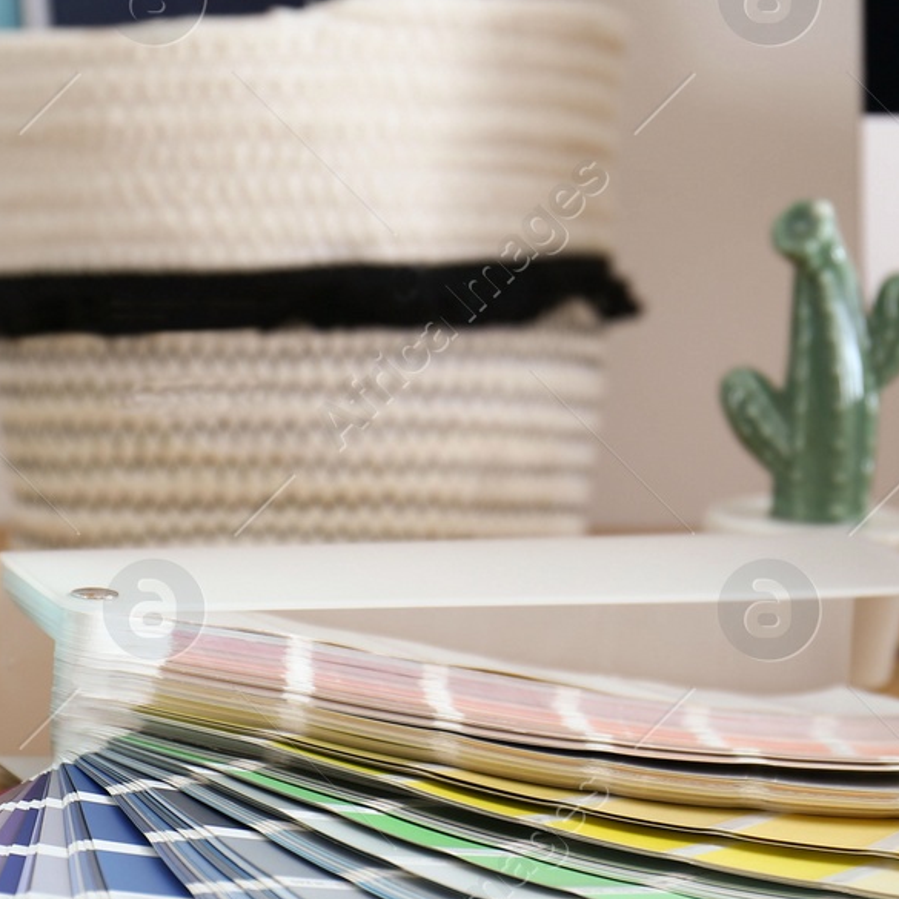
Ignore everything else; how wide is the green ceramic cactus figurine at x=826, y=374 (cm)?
4.8 centimetres
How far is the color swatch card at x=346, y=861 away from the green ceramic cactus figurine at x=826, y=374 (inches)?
11.1 inches
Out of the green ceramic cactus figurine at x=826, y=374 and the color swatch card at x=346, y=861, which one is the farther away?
the green ceramic cactus figurine
